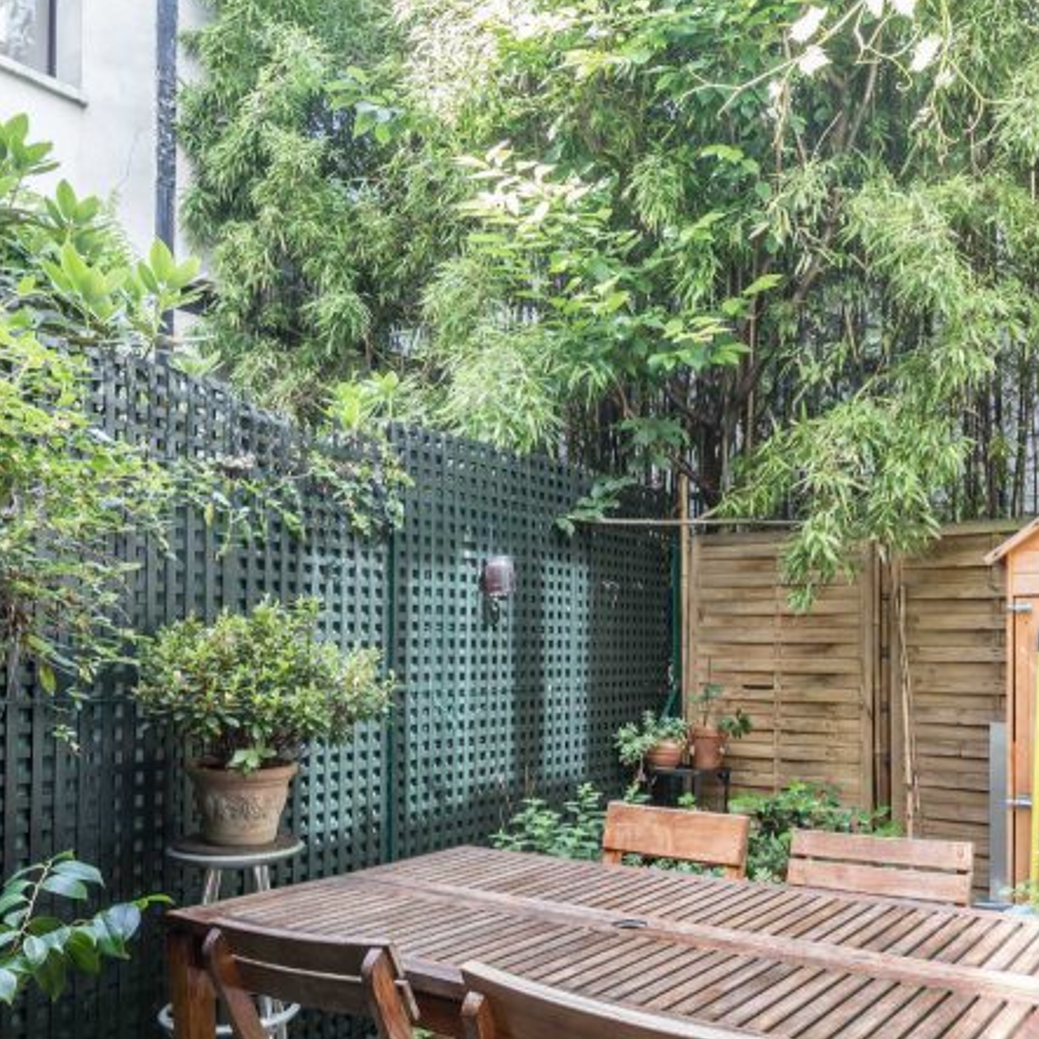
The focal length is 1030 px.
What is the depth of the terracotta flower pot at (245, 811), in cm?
284.4
